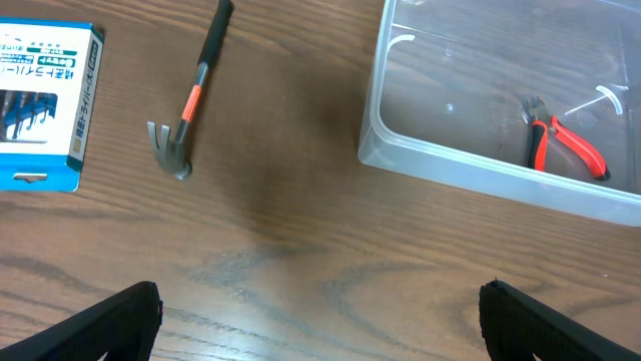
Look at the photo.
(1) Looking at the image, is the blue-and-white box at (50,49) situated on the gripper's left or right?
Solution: left
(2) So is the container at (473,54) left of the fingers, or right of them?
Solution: right
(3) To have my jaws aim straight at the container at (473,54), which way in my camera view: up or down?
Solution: up
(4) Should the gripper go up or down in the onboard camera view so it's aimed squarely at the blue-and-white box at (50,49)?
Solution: up
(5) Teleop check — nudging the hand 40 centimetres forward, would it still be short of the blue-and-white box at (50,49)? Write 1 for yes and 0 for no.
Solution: 0
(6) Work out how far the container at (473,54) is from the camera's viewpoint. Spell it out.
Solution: thirty-five centimetres
